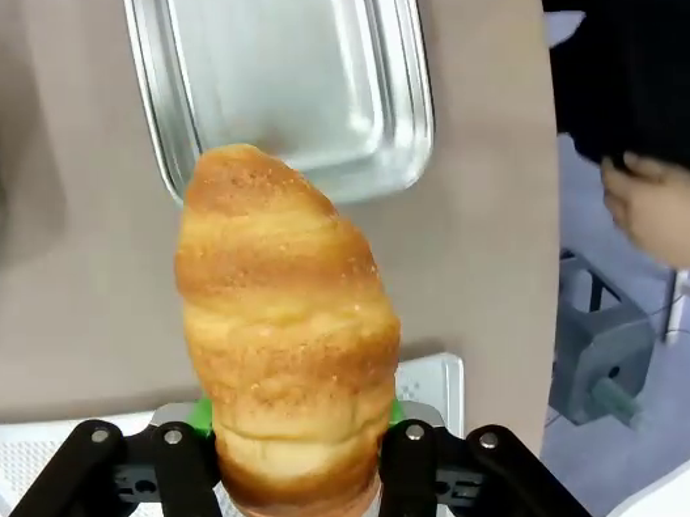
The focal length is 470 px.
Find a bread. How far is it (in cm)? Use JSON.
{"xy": [293, 326], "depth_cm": 9.3}
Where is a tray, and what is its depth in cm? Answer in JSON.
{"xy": [276, 25], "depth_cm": 24.2}
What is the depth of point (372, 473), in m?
0.104
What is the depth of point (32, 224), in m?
0.260
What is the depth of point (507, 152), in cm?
27.5
